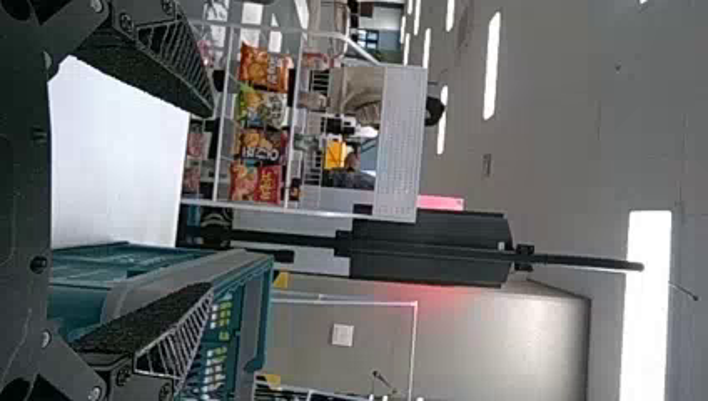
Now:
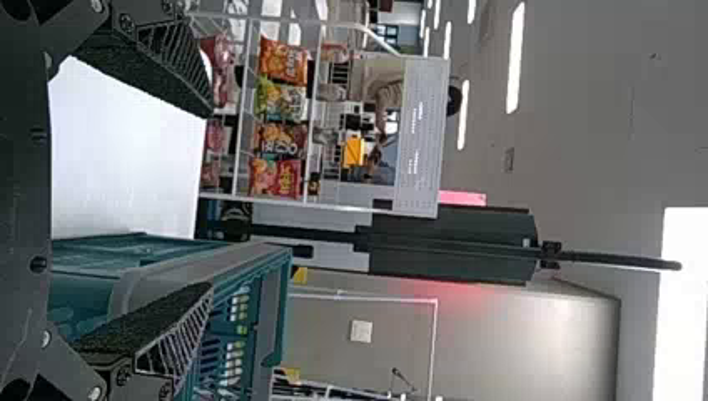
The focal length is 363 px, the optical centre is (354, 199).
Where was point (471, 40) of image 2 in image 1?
[450, 47]
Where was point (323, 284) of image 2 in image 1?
[303, 289]
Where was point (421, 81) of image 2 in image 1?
[400, 88]
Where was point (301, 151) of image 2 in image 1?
[282, 157]
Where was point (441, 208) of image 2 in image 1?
[420, 212]
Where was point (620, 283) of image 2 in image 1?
[589, 283]
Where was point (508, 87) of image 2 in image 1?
[485, 94]
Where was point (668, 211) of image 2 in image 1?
[633, 214]
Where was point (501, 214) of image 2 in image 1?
[478, 219]
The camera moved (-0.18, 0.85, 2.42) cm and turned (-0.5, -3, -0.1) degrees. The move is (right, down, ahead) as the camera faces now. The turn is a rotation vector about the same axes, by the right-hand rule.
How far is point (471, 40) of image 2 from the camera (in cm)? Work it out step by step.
In image 1: (450, 47)
Lens distortion: small
With the camera's turn undone = (450, 47) rotated by (0.5, 3, 0.1) degrees = (471, 41)
Parallax in y = 41 - 40 = 1 px, too small to triangulate
Depth by eye ≈ 606.1 cm
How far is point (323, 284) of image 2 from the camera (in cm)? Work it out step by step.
In image 1: (303, 289)
Lens distortion: small
With the camera's turn undone = (303, 289) rotated by (0.5, 3, 0.1) degrees = (322, 285)
Parallax in x = 322 - 323 = -1 px, too small to triangulate
Depth by eye ≈ 227.2 cm
